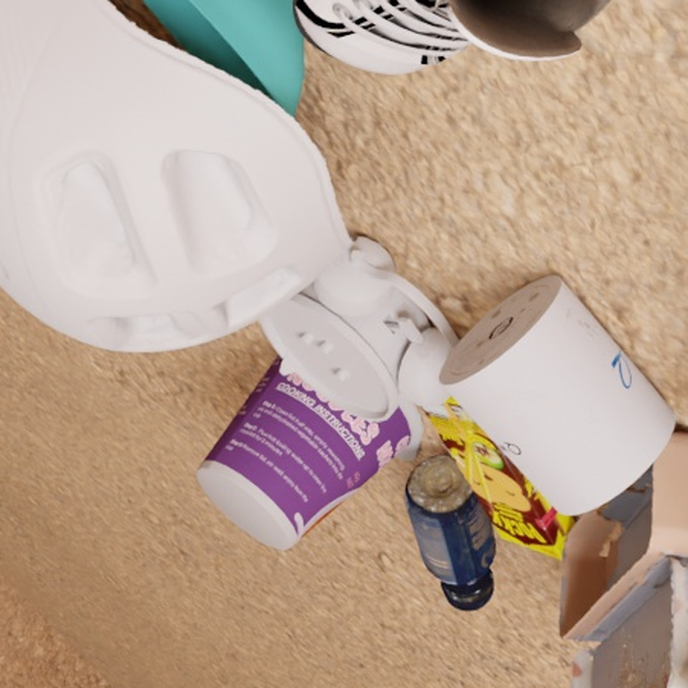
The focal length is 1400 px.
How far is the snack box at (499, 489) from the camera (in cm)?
91.9
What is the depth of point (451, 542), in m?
0.993
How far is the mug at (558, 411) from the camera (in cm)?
75.6
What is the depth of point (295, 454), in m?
0.914
